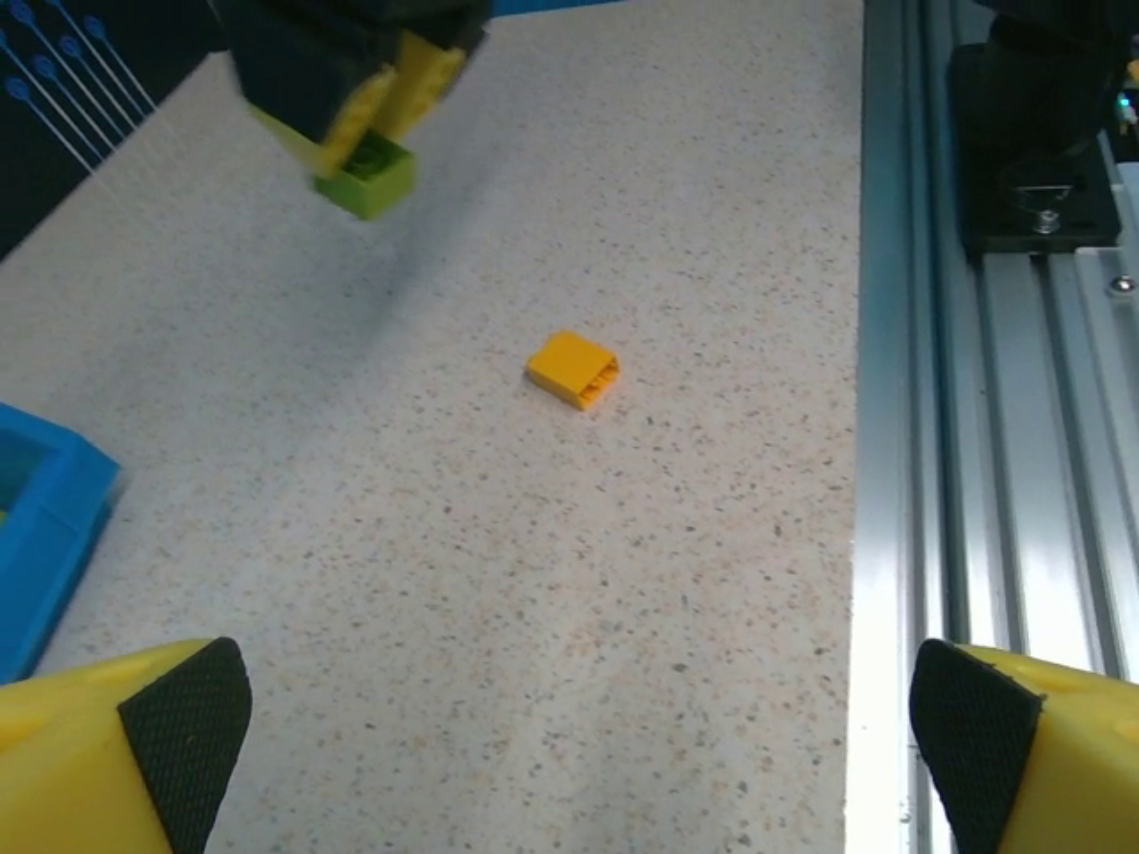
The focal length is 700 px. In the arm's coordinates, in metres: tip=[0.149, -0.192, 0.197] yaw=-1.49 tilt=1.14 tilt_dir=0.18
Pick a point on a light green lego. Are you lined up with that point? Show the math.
Light green lego: at (378, 177)
Spot straight below the gripper: (696, 852)
Gap right in the picture ≈ -0.093 m
Gap up in the picture ≈ 0.221 m
Picture right, in the arm's axes = (cos(yaw), sin(yaw)) = (cos(-1.49), sin(-1.49)) = (0.081, -0.997)
Picture up, in the arm's axes = (-sin(yaw), cos(yaw)) = (0.997, 0.081)
Move = gap right × picture right + gap up × picture up = -0.093 × (0.081, -0.997) + 0.221 × (0.997, 0.081) = (0.213, 0.111) m
New position = tip + move = (0.149, -0.192) + (0.213, 0.111) = (0.362, -0.081) m
Distance to move = √(0.213² + 0.111²) = 0.240 m
Lined up (within 0.02 m)? 0.240 ≥ 0.02, so no
